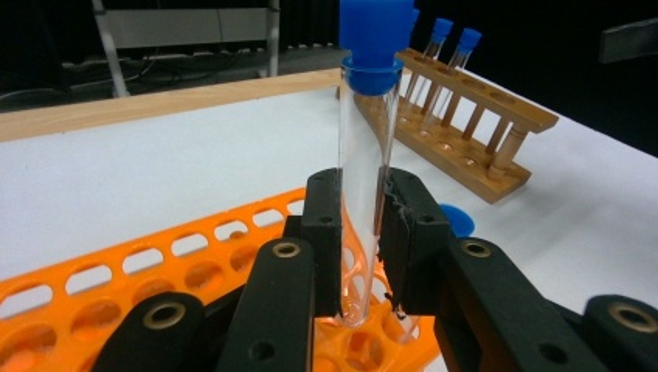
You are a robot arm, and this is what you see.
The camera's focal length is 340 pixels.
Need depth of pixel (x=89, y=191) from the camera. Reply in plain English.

The distance from the camera to pixel (x=89, y=191) is 26.0 cm.

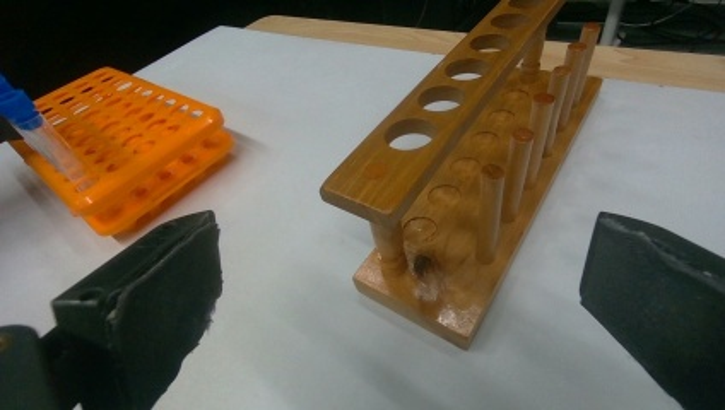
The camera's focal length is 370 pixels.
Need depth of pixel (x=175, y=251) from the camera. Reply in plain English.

The distance from the camera to pixel (x=175, y=251) is 6.9 cm.

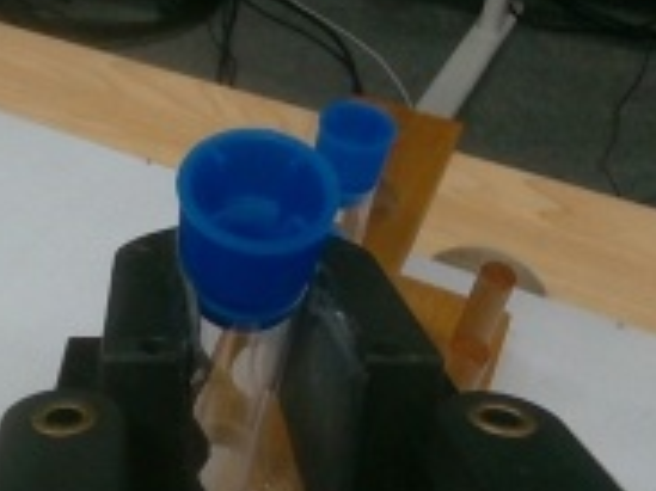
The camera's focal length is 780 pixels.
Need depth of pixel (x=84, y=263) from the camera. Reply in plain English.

The distance from the camera to pixel (x=84, y=263) is 30.1 cm.

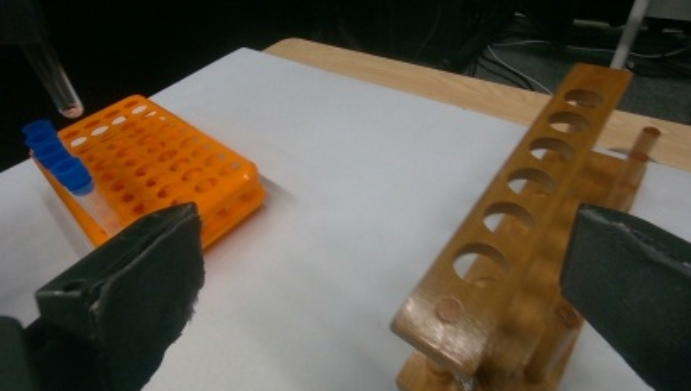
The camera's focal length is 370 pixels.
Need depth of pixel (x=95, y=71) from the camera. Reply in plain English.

The distance from the camera to pixel (x=95, y=71) is 92.5 cm.

